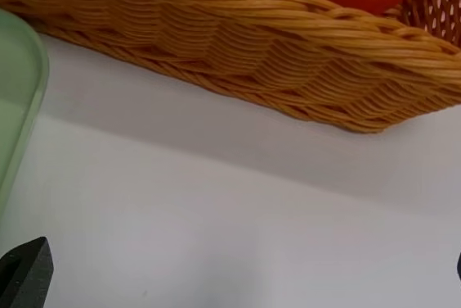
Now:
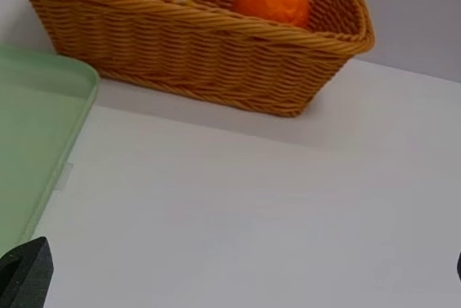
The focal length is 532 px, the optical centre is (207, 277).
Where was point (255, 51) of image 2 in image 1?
[336, 61]
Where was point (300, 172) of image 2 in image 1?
[371, 266]
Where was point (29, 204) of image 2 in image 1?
out of view
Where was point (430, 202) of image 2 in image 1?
out of view
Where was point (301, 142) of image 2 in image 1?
[379, 194]
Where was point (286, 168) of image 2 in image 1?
[351, 258]
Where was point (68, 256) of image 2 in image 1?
out of view
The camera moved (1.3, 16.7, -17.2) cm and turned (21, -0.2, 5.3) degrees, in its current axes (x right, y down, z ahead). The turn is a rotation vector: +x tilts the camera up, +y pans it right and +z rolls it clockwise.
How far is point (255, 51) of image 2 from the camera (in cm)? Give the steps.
Match in image 1: (336, 61)
Lens distortion: small
With the camera's turn undone = (336, 61) rotated by (-21, 0.2, -5.3) degrees = (318, 256)
Parallax in y = 256 - 51 = 205 px
Pixels from centre = 256 - 277 = -21 px
Depth = (focal length · move down - pixels from centre · move ahead) / parallax = (532 · 16.7 - (-21) · (-17.2)) / 205 = (8884.4 - 361.2) / 205 = 8523.2 / 205 = 41.6 cm
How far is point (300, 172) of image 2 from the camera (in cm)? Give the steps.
Match in image 1: (371, 266)
Lens distortion: small
With the camera's turn undone = (371, 266) rotated by (-21, 0.2, -5.3) degrees = (390, 452)
Parallax in y = 452 - 172 = 280 px
Pixels from centre = 452 - 277 = 175 px
Depth = (focal length · move down - pixels from centre · move ahead) / parallax = (532 · 16.7 - 175 · (-17.2)) / 280 = (8884.4 - (-3010)) / 280 = 11894.4 / 280 = 42.5 cm
